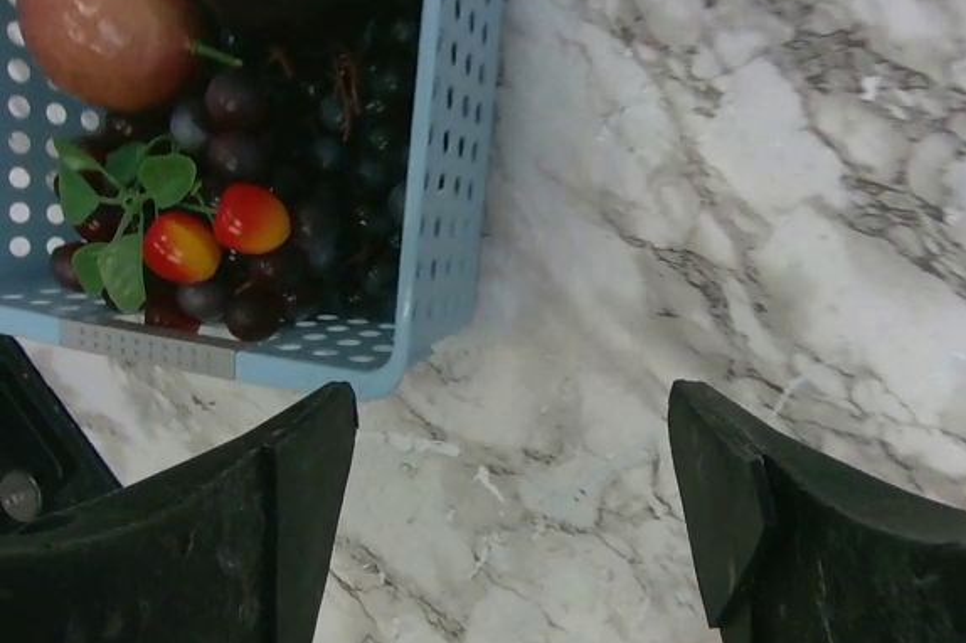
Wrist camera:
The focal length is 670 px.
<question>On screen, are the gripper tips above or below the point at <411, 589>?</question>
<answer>above</answer>
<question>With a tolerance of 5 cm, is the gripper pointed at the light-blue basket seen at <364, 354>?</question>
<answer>no</answer>
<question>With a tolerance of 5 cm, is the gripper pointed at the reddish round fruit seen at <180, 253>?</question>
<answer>no</answer>
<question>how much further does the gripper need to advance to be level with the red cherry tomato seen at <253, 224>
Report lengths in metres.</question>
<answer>roughly 0.088 m</answer>
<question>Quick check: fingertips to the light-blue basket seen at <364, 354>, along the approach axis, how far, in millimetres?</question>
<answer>roughly 57 mm</answer>
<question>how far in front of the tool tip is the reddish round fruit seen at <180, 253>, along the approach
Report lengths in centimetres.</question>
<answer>roughly 8.2 cm</answer>
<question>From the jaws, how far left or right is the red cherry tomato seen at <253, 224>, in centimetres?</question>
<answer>9.1 cm to the left</answer>
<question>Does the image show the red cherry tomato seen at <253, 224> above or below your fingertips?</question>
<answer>above</answer>
